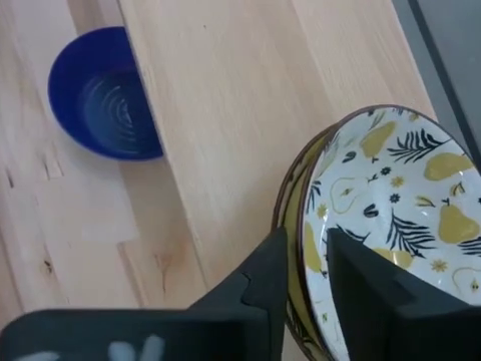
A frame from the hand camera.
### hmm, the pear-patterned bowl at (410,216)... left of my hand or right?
right

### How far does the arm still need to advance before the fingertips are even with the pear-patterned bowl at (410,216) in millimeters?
51

